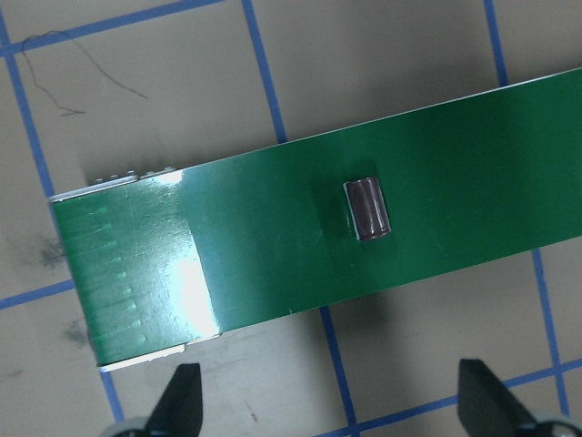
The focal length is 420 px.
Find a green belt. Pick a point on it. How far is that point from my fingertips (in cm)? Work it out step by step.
Where the fingertips would meet: at (326, 371), depth ≈ 16.0 cm
Green belt: at (198, 252), depth ≈ 37.6 cm
Forward = object depth − fingertip depth = 37.6 − 16.0 = 21.6 cm
Right of the fingertips ≈ -9.8 cm
Down from the fingertips ≈ -2.7 cm
Distance = √(forward² + right² + down²) = √(21.6² + (-9.8)² + (-2.7)²) = 23.9 cm
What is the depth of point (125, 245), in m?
0.372
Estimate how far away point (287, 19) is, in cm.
42.8
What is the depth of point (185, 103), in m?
0.430
